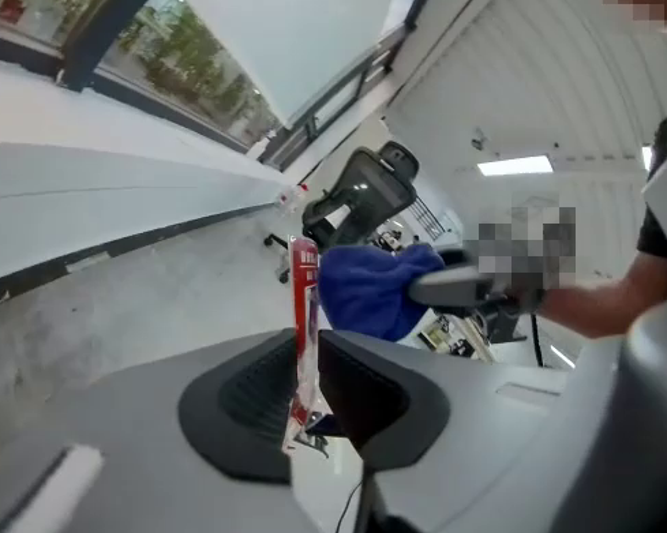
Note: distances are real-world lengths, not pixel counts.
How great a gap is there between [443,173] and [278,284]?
14.461 feet

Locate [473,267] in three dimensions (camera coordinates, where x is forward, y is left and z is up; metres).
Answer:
(0.182, -0.134, -0.005)

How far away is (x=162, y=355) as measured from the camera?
0.45m

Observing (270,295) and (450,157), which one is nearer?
(270,295)

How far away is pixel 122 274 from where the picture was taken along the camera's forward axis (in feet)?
1.48

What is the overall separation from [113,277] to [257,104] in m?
1.23

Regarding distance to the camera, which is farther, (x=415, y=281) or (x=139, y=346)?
(x=139, y=346)

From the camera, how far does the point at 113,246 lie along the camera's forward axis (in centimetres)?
41.2

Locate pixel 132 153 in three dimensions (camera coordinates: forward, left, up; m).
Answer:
(0.263, 0.412, 0.220)

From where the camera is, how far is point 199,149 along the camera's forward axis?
0.61 meters

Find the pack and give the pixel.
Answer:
(303, 323)

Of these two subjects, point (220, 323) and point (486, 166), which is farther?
point (486, 166)

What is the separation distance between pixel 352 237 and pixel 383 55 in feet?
8.15

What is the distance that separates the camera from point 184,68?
41.0 centimetres

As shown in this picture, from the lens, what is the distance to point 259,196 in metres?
1.57

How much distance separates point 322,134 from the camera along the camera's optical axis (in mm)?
2423

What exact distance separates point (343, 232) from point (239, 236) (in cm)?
69.8

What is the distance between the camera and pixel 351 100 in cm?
220.2
